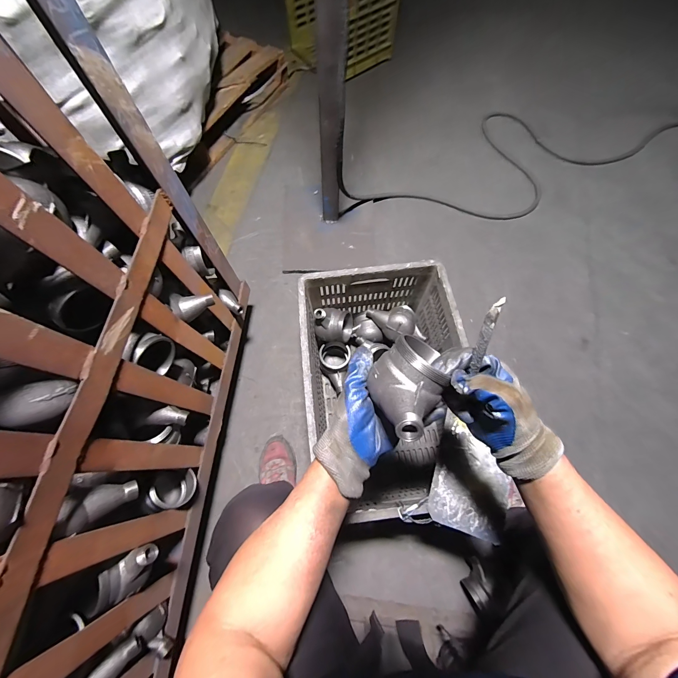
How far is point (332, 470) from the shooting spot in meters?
0.312

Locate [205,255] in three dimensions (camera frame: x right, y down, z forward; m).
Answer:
(-0.264, -0.165, 0.606)

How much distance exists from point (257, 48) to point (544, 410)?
1.620 m

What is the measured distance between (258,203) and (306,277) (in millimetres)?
573

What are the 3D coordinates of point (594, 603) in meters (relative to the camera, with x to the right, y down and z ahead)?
(0.227, 0.235, 0.273)

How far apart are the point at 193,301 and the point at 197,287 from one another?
3.8cm

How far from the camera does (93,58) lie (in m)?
0.325

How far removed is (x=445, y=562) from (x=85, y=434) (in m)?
0.724

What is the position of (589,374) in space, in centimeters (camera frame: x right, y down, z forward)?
(68.0, 9.7, 83.6)

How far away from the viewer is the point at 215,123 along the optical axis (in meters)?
1.081

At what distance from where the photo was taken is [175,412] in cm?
52.4

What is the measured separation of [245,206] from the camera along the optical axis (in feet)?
3.507

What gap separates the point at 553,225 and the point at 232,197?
115.1cm

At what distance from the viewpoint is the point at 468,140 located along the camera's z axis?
1.178m

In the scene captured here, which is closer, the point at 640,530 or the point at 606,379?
the point at 640,530

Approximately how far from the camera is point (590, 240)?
3.283 ft

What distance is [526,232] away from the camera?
104.2 centimetres

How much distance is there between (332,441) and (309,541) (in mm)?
94

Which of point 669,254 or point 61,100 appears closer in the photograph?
point 61,100

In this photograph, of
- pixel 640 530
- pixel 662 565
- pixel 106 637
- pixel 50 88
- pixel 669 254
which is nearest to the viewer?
pixel 662 565

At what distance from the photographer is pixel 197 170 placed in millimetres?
1051

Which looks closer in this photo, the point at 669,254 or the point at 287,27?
the point at 669,254

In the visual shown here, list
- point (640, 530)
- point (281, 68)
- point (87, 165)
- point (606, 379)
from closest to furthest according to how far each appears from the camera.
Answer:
point (87, 165) < point (640, 530) < point (606, 379) < point (281, 68)
